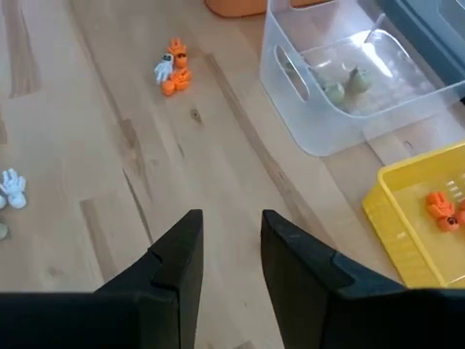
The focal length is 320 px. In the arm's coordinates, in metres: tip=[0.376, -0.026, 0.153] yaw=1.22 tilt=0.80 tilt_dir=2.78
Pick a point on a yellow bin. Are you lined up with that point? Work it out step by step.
Yellow bin: pixel (453, 204)
Spot straight below the gripper: (217, 282)
Gap right in the picture ≈ 0.215 m
Gap up in the picture ≈ 0.067 m
Picture right, in the arm's axes = (cos(yaw), sin(yaw)) = (cos(1.22), sin(1.22)) = (0.344, 0.939)
Picture up, in the arm's axes = (-sin(yaw), cos(yaw)) = (-0.939, 0.344)
Move = gap right · picture right + gap up · picture up = 0.215 · (0.344, 0.939) + 0.067 · (-0.939, 0.344) = (0.011, 0.225) m
Goal = tip + move = (0.376, -0.026) + (0.011, 0.225) = (0.387, 0.199) m
Length of the move = √(0.011² + 0.225²) = 0.225 m
Lined up (within 0.02 m)? 0.225 ≥ 0.02, so no
